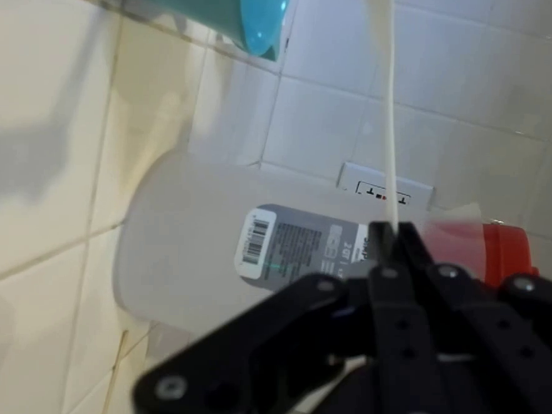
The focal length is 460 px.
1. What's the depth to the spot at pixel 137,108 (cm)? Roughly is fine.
26
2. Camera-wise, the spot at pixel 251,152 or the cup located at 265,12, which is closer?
cup located at 265,12
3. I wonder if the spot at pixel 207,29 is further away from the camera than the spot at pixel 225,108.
No
